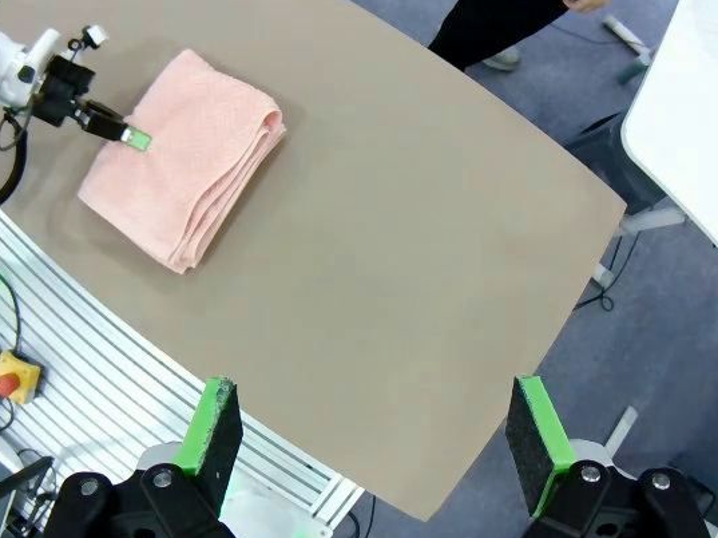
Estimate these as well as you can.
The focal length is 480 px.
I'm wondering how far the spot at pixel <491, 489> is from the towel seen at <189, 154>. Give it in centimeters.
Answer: 153.8 cm
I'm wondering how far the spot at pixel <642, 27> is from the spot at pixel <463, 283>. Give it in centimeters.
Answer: 191.7 cm
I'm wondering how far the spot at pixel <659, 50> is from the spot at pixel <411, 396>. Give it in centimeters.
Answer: 79.2 cm
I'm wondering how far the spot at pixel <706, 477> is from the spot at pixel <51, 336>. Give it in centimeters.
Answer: 245.6 cm
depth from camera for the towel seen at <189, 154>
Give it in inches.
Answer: 23.8 in
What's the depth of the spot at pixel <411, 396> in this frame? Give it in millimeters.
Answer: 671 mm
